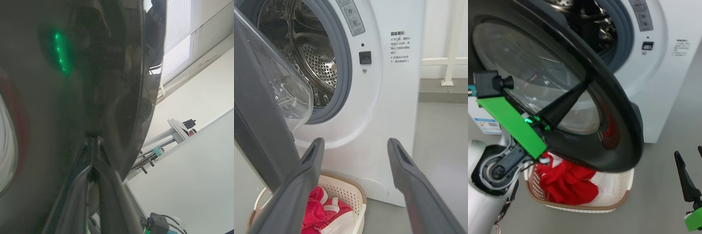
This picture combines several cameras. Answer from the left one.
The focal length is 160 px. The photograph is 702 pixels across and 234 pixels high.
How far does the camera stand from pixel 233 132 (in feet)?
4.91

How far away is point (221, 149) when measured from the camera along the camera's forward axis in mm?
1510

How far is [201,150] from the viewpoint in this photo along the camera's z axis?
1.58 meters

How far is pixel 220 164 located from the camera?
1491 millimetres

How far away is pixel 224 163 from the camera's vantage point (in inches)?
58.37

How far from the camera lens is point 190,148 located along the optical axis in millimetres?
1632
